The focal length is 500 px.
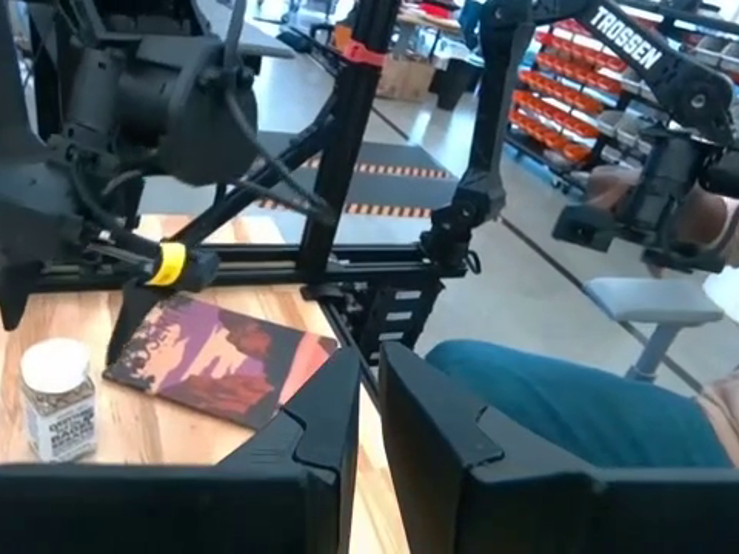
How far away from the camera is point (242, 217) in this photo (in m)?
0.81

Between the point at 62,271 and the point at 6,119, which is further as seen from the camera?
the point at 62,271

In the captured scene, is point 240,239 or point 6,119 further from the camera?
point 240,239

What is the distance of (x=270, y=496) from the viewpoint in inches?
1.35

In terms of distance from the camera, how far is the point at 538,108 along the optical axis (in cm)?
418.0

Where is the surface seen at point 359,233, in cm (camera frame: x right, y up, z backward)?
(-5.6, 21.2, -242.8)

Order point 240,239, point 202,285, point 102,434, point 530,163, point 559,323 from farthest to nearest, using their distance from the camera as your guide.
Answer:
point 530,163 → point 559,323 → point 240,239 → point 102,434 → point 202,285

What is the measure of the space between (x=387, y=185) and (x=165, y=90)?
8.943 feet

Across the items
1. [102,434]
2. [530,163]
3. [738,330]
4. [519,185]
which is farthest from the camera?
[530,163]

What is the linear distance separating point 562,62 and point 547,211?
1.39 metres

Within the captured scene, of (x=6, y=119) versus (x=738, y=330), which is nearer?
(x=6, y=119)

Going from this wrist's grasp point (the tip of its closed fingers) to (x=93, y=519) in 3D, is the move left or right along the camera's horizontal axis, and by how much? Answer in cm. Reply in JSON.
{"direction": "left", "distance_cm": 2.0}

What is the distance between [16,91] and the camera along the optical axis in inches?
17.02

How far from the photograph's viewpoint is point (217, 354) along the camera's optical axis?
54.0 cm

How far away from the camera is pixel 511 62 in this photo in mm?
665

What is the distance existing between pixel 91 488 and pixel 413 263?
0.78 metres

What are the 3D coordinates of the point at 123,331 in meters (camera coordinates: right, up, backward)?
(-0.174, -0.039, -0.338)

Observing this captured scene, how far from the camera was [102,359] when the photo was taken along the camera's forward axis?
493 mm

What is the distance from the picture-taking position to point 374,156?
3.30m

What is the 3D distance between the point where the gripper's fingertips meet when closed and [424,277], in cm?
70.0

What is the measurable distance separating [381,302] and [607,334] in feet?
6.28

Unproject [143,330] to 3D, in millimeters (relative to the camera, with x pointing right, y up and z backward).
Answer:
(-251, -59, -533)

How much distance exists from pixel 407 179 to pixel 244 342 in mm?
2675

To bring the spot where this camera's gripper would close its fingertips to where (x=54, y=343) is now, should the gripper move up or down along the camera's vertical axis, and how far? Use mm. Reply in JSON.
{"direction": "down", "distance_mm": 31}

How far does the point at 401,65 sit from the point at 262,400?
176.22 inches

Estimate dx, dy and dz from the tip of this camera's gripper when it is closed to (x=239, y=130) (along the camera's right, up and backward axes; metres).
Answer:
(-0.077, 0.106, -0.178)

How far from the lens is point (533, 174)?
163.76 inches
